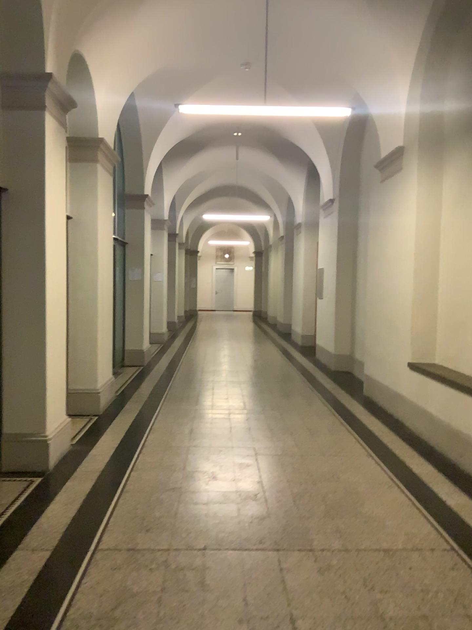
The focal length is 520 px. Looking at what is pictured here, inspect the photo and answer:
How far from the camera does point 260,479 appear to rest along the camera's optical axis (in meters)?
3.87

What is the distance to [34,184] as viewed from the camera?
4051mm

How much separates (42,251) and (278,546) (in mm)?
2759

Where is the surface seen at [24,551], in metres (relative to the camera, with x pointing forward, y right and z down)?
(2.81, -1.13, 1.31)

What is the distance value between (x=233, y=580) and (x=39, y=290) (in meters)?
2.61

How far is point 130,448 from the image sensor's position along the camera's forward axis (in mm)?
4527

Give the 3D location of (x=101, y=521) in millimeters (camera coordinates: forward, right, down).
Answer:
(3166, -813, 1294)

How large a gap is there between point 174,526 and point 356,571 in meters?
1.08

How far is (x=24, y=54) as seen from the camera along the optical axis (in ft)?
13.0

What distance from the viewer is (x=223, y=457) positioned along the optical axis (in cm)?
432

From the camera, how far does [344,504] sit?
3488 millimetres

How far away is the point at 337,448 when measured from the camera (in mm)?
4621

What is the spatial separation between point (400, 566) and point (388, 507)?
733mm

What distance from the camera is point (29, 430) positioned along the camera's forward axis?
415cm

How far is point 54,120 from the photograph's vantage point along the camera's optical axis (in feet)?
13.5

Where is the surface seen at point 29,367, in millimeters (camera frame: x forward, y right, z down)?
(4121, -1621, 462)

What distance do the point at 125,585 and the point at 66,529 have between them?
72cm
